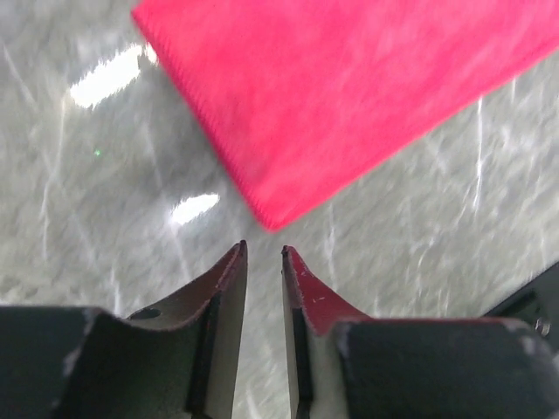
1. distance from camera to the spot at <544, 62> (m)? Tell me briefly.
The spot at <544, 62> sits about 0.25 m away.
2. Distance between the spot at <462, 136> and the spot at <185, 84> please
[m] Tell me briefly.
Around 0.20 m.
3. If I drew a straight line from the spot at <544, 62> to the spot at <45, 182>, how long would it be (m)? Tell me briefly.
Roughly 0.34 m.
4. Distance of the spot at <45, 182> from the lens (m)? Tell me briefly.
0.19 m or so.
